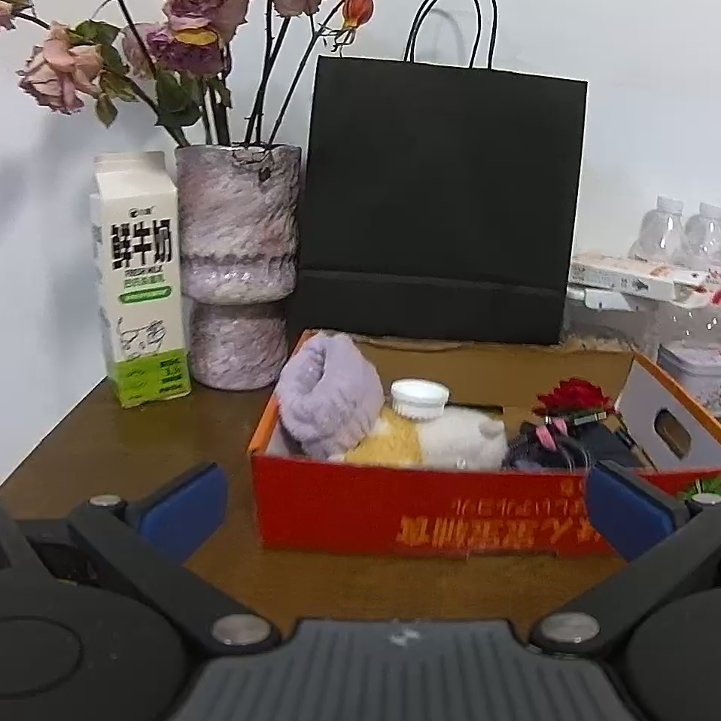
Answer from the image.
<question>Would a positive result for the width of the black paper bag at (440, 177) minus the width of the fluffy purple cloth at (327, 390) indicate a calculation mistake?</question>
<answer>No.</answer>
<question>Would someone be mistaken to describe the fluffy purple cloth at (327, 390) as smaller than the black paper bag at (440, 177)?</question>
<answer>No.</answer>
